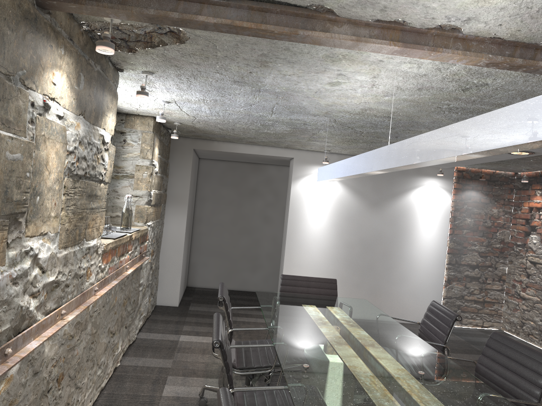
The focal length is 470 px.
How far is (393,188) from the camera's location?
245 inches

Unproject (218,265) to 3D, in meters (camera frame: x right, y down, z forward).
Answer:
(-0.82, 0.98, 7.35)

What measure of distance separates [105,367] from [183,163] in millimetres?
3142

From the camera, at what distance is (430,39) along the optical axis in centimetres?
185

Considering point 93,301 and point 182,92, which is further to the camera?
point 182,92

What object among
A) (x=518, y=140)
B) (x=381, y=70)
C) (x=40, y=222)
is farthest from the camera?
(x=381, y=70)

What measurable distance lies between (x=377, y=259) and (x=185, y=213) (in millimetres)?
2574

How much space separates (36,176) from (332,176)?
1.97 meters

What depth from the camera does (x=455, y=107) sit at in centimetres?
305

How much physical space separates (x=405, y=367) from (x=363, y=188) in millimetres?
4127

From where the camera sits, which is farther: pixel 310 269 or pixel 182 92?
pixel 310 269

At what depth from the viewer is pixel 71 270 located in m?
2.32

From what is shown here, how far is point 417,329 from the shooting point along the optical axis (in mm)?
5948

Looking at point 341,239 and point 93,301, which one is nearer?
point 93,301

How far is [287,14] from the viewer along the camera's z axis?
5.86ft

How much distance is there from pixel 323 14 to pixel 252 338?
3770mm

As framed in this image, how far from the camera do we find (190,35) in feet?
7.09

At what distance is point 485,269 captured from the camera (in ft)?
17.5

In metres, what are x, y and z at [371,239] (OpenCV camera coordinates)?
(1.33, 0.48, 6.19)

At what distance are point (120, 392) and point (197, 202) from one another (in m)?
4.25

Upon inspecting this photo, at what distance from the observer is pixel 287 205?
6297mm

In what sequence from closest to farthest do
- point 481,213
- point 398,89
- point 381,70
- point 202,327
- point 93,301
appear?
point 381,70, point 93,301, point 398,89, point 202,327, point 481,213

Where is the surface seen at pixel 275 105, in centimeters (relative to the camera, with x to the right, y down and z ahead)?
(3, -73, 353)
